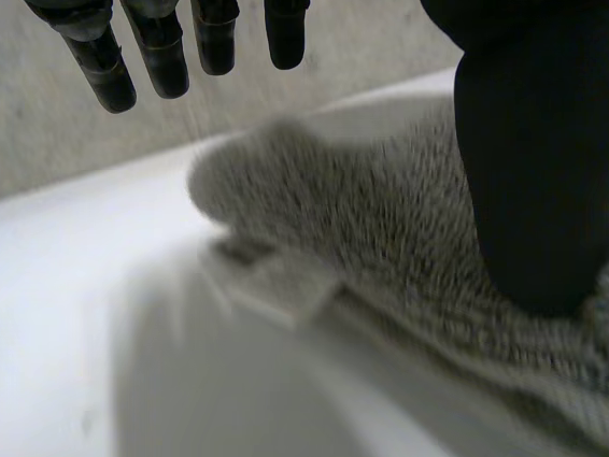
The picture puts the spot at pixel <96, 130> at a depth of 22.6 in.
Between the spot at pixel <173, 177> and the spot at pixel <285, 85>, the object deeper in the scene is the spot at pixel <285, 85>.
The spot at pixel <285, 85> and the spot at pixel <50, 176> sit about 14.5 in from each other.
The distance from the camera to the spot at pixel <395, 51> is 28.9 in.
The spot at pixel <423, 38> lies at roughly 29.6 in from the camera.
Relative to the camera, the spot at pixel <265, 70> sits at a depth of 25.5 in.
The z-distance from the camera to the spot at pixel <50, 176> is 22.3 in.
